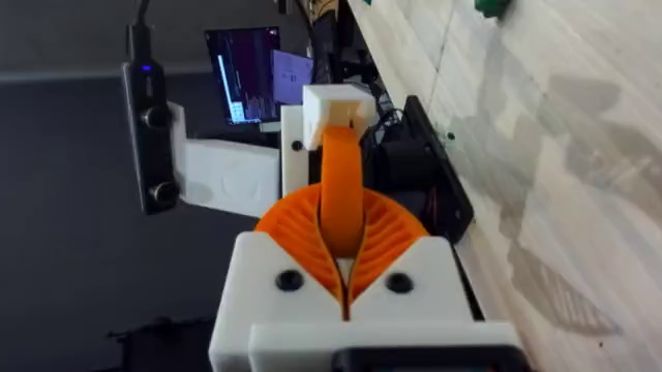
Operator: Looking at this photo, what's the depth of the wedge at (341, 196)? (Unit: centimetres) Leave out the unit.
Robot: 16.7
Operator: Depth estimate for the spot at pixel (13, 135), please. (Unit: centimetres) Leave out the unit.
Robot: 220.0
Operator: How far is the spot at pixel (200, 220) from where the picture was taken? (Unit: centimetres) Leave out the unit.
Robot: 204.3
Operator: How far is the spot at pixel (451, 144) located from the wedge at (341, 196)? (Unit: centimetres) Leave out the unit.
Robot: 29.6
